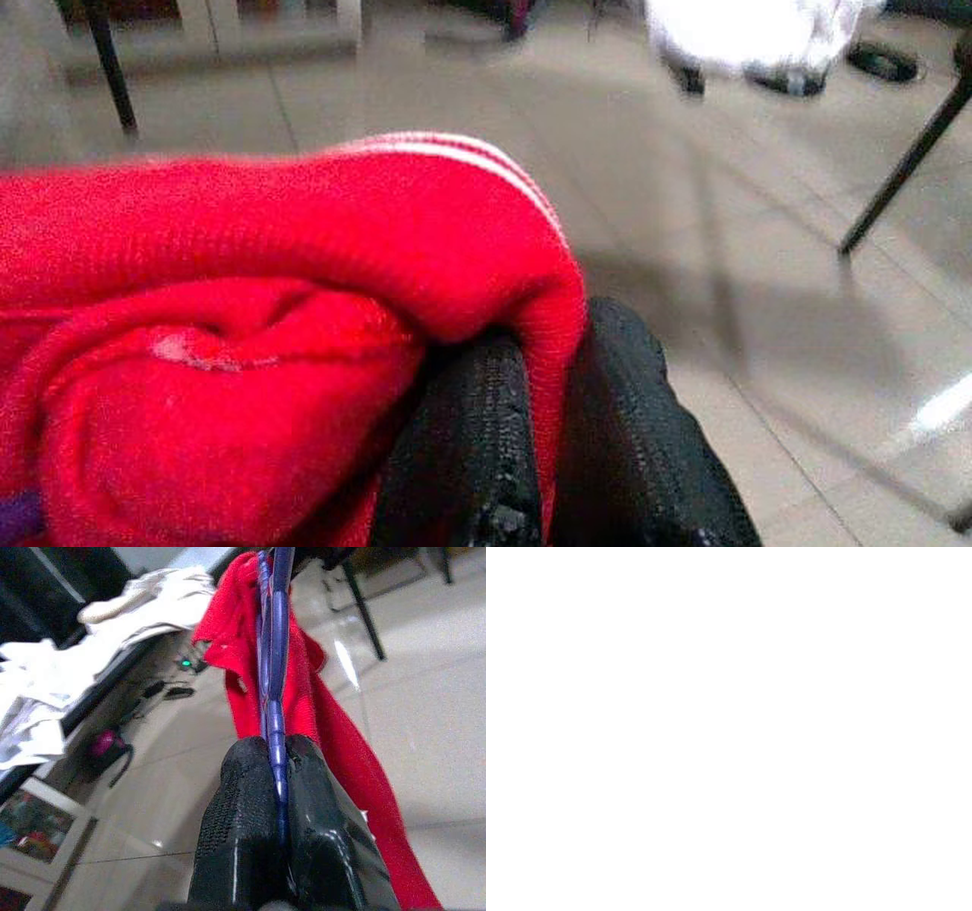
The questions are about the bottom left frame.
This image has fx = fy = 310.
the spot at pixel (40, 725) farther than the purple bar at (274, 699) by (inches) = 15.3
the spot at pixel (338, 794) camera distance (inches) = 2.6
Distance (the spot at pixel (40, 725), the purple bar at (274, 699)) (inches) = 20.0
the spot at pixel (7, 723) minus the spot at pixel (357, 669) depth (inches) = -29.2
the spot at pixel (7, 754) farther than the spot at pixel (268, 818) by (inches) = 16.6
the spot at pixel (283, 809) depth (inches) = 2.7
